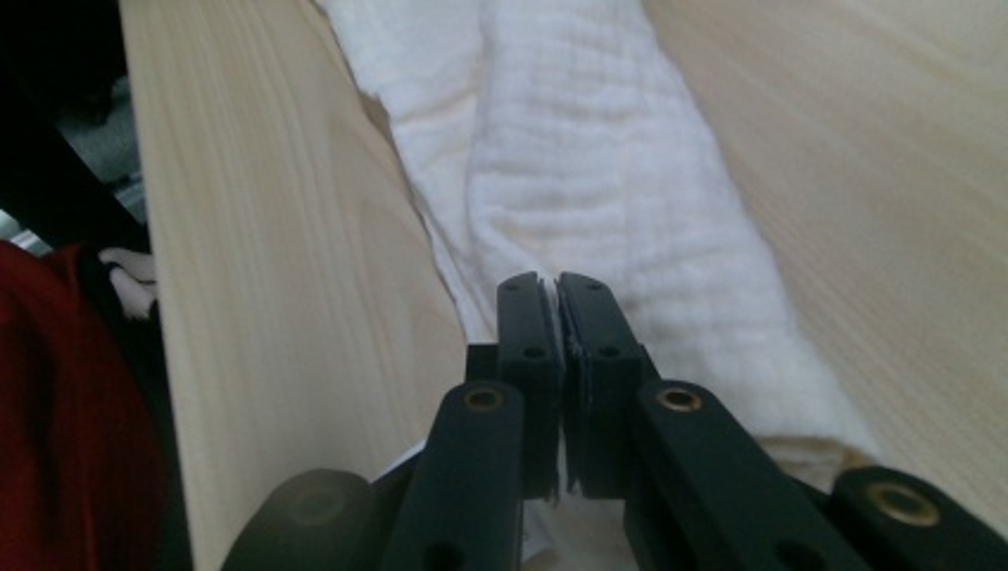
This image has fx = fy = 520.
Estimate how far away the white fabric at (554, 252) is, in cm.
13.3
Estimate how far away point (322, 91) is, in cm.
19.0
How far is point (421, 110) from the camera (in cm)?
17.0
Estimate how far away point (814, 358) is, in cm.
10.1
